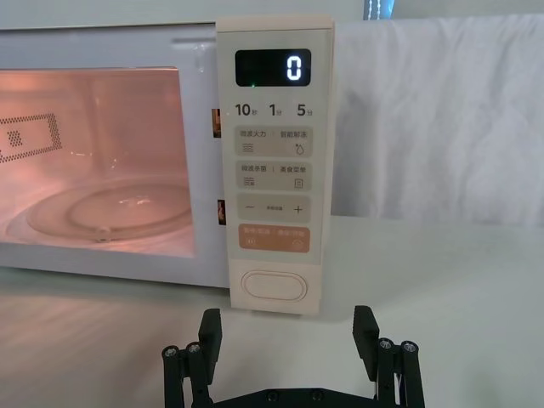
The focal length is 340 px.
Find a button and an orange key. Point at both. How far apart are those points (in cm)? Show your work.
Button: at (273, 287), depth ≈ 29.2 cm
Orange key: at (273, 238), depth ≈ 27.5 cm
Offset in the image plane ≈ 4.5 cm
Depth offset = 29.2 - 27.5 = 1.7 cm
Total distance = √(offset in the image plane² + depth offset²) = √(4.5² + 1.7²) = 4.8 cm
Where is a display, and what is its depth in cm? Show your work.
Position in the image: (273, 68)
Opposite edges: (234, 68), (310, 67)
Span in the image = √((310 - 234)² + (68 - 67)²) = 76 px
Real span ≈ 5.3 cm
Distance = focal length · real span / span in the image = 340 · 5.3 / 76 = 23.7 cm
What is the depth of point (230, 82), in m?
0.24
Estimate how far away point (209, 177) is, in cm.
26.6
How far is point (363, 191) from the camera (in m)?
0.62
